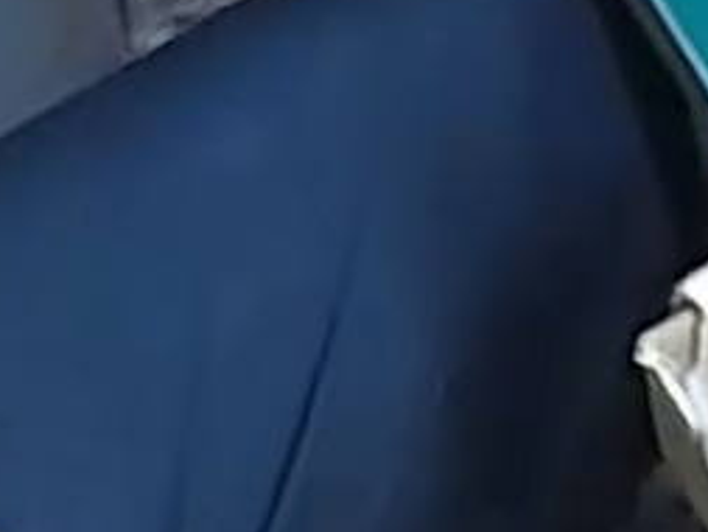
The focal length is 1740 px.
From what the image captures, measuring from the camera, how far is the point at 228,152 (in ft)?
1.448

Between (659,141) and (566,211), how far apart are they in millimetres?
30

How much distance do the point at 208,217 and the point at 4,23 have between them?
95.5 centimetres

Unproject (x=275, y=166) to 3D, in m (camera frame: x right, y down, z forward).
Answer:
(-0.019, -0.025, 0.441)

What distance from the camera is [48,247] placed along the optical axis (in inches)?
18.22

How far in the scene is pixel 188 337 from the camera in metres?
0.469

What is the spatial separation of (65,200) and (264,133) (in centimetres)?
5.7

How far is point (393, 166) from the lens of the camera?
43.7 cm

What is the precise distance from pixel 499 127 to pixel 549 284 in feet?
0.145

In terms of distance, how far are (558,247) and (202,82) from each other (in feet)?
0.322

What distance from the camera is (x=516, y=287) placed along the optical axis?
44.9cm

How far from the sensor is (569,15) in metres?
0.433

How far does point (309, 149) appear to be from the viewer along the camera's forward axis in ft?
1.435

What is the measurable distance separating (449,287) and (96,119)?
0.098m

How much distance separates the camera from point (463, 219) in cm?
44.2

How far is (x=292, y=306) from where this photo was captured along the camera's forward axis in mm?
460

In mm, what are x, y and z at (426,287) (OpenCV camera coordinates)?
(19, 5, 452)

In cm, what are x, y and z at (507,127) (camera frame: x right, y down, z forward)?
(3.8, -3.5, 43.3)
